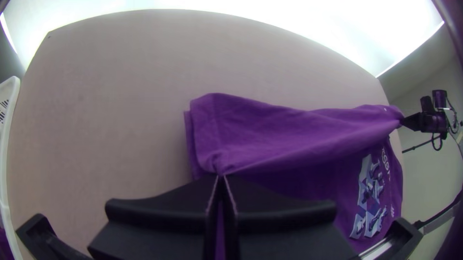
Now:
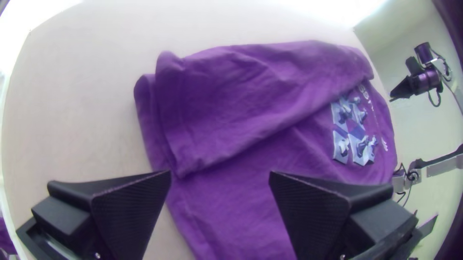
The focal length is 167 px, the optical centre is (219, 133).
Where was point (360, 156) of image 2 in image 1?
[370, 230]
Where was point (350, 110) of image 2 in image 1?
[372, 188]
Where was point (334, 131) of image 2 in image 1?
[356, 214]
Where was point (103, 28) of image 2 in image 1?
[144, 69]
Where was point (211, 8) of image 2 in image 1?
[271, 68]
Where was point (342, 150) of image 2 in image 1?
[358, 229]
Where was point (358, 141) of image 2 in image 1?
[372, 217]
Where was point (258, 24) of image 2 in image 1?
[313, 96]
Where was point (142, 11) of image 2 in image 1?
[193, 56]
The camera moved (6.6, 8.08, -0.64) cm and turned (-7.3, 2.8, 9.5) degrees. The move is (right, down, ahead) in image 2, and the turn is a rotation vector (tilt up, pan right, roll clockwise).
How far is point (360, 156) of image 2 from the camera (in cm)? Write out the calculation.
In image 1: (370, 230)
Lens distortion: too large to triangulate
Depth ≈ 24.2 cm
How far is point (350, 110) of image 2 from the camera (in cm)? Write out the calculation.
In image 1: (372, 188)
Lens distortion: too large to triangulate
Depth ≈ 26.5 cm
